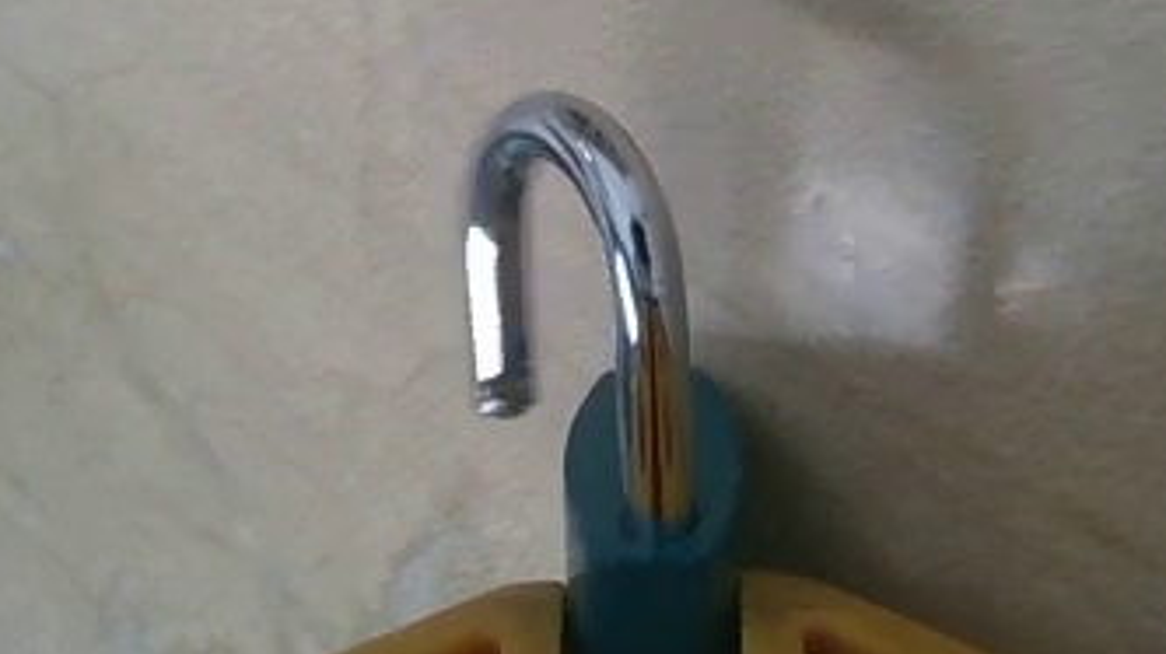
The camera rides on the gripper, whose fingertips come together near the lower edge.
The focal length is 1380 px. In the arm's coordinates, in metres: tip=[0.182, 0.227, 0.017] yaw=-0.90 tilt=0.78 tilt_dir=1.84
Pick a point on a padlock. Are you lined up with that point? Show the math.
Padlock: at (649, 543)
Spot straight below the gripper: (753, 591)
Gap right in the picture: about 0.006 m (as if seen from straight overhead; perspective puts the point's pixel left of the landing spot)
Gap up in the picture: about 0.013 m
Picture right, in the arm's axes = (cos(yaw), sin(yaw)) = (cos(-0.90), sin(-0.90)) = (0.622, -0.783)
Picture up, in the arm's axes = (-sin(yaw), cos(yaw)) = (0.783, 0.622)
Move = gap right * picture right + gap up * picture up = 0.006 * (0.622, -0.783) + 0.013 * (0.783, 0.622) = (0.014, 0.003) m
Target = tip + move = (0.182, 0.227) + (0.014, 0.003) = (0.196, 0.230) m
Length of the move = sqrt(0.014^2 + 0.003^2) = 0.014 m
Lined up (within 0.02 m)? 0.014 < 0.02, so yes
